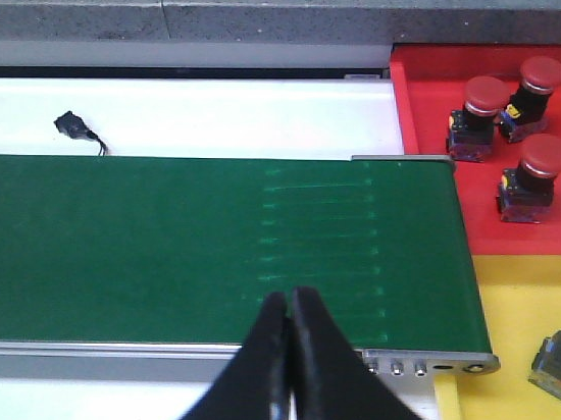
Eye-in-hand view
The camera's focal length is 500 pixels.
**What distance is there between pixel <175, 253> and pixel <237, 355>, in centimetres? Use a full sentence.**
The distance of pixel <175, 253> from pixel <237, 355> is about 26.3 cm.

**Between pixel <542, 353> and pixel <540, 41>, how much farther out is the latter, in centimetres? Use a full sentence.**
The camera's distance to pixel <540, 41> is greater than its distance to pixel <542, 353> by 14.2 cm.

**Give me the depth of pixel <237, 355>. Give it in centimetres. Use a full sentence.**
The z-distance from the camera to pixel <237, 355> is 8.7 cm.

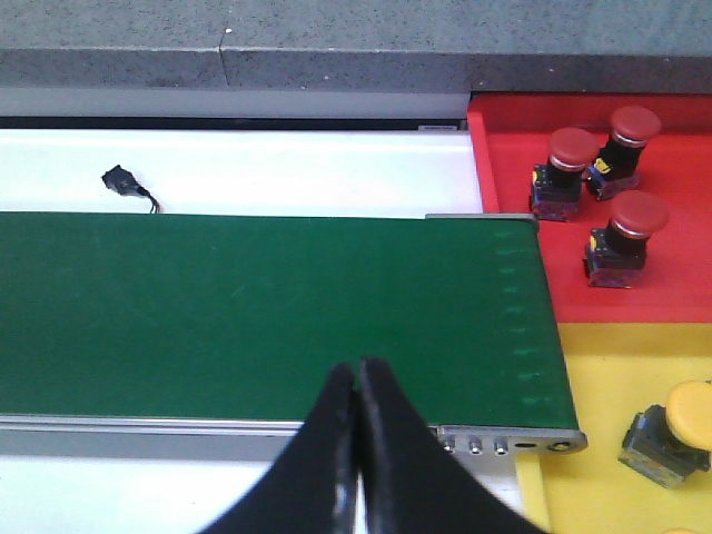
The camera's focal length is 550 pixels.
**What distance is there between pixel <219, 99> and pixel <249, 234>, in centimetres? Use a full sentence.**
The distance of pixel <219, 99> from pixel <249, 234> is about 21.1 cm.

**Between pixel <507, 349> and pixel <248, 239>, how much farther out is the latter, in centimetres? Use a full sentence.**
The camera's distance to pixel <248, 239> is greater than its distance to pixel <507, 349> by 5.1 cm.

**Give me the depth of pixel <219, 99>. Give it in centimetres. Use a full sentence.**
The z-distance from the camera to pixel <219, 99> is 53.1 cm.

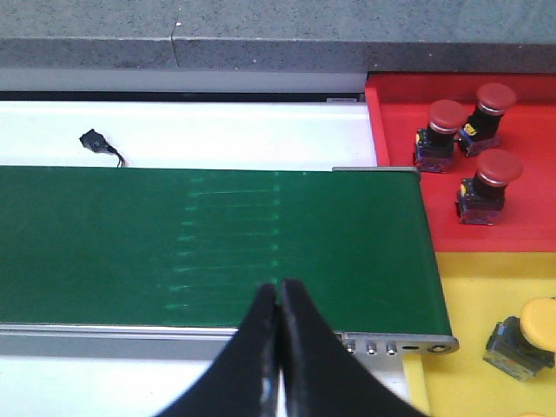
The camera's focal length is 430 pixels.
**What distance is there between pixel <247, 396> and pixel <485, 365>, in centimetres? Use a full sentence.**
The distance of pixel <247, 396> from pixel <485, 365> is about 34.7 cm.

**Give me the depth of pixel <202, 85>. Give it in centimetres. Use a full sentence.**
The z-distance from the camera to pixel <202, 85> is 54.3 cm.

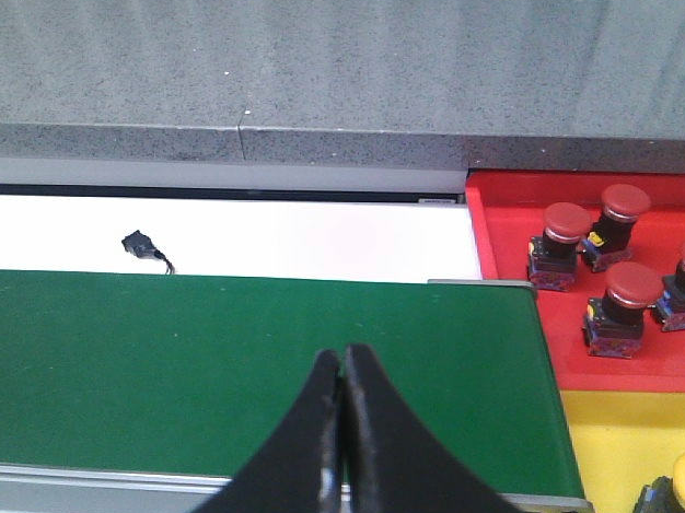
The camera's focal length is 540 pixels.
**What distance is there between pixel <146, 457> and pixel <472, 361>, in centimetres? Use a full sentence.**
The distance of pixel <146, 457> from pixel <472, 361> is about 20.6 cm.

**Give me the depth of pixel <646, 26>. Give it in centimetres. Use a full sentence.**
The z-distance from the camera to pixel <646, 26> is 66.2 cm.

